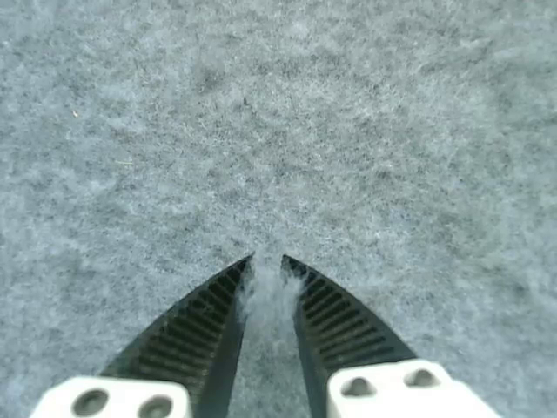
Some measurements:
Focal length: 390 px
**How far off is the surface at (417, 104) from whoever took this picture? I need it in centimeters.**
14.5 centimeters

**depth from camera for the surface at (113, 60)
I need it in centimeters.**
15.0 centimeters

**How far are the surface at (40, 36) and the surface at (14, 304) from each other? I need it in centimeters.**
10.1 centimeters

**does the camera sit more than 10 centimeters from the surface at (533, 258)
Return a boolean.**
true

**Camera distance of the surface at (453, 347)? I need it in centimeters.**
13.5 centimeters

